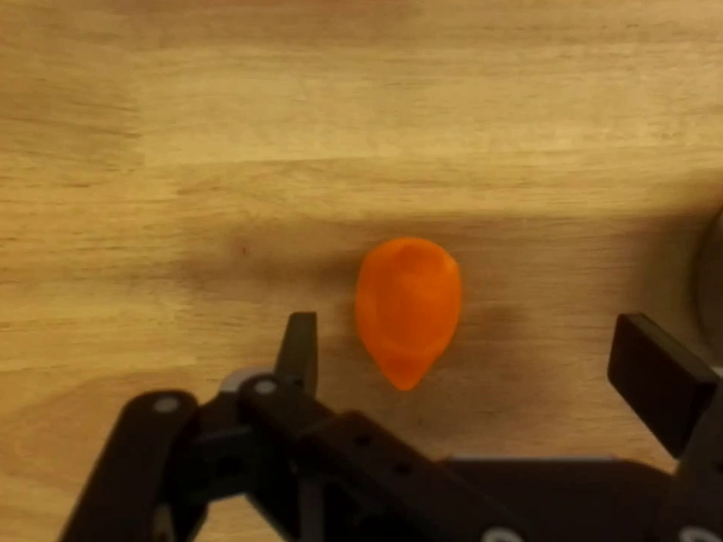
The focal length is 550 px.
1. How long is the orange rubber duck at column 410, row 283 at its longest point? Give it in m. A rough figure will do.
0.05
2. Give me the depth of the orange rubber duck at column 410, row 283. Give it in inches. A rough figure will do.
7
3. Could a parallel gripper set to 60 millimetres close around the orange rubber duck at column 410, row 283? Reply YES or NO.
YES
